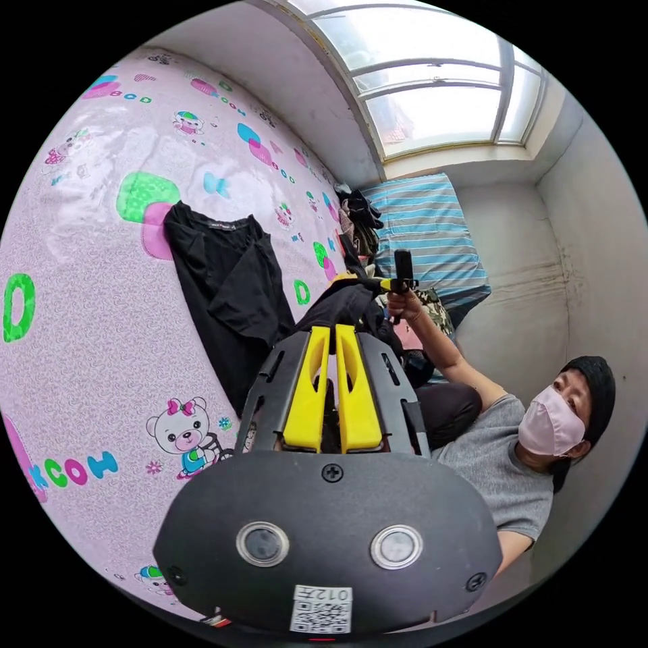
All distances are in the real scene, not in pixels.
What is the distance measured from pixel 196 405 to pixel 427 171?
90.77 inches

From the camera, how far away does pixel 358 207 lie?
1.19 metres

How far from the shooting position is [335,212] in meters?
1.22

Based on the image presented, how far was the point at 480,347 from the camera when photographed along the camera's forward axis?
180.7 centimetres

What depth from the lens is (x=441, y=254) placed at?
135.2cm

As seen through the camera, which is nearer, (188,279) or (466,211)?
(188,279)

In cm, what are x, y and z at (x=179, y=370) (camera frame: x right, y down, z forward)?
(-24.5, 6.8, 25.5)

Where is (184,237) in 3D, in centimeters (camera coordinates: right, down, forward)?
(-26.5, -17.1, 27.1)

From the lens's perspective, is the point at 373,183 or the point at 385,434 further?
the point at 373,183

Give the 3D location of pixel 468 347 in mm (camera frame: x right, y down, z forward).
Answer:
(1663, 204, 1872)

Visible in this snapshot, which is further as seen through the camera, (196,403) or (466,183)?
(466,183)

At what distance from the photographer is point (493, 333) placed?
5.659 feet

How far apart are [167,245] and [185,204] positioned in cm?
10.8

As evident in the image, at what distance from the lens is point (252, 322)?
402mm

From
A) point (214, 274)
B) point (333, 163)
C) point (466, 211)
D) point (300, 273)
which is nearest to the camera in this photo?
point (214, 274)

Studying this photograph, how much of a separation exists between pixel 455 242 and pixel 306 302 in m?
1.48

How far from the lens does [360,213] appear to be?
1.19 meters

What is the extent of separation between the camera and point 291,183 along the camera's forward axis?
721mm

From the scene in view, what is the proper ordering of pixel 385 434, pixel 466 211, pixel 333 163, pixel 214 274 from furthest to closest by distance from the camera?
pixel 466 211
pixel 333 163
pixel 214 274
pixel 385 434

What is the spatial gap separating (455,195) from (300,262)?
169.5 cm

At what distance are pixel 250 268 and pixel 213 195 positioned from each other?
223 mm

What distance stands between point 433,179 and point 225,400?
2154 millimetres

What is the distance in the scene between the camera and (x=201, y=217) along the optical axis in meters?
0.32
